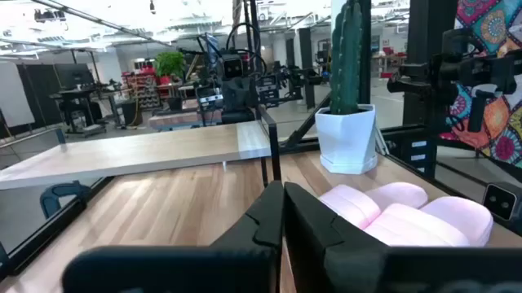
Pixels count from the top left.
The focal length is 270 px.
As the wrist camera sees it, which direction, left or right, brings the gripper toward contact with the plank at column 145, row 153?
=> left
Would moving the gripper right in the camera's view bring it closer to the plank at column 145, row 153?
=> no
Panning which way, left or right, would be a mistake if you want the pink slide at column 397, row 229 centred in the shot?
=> left
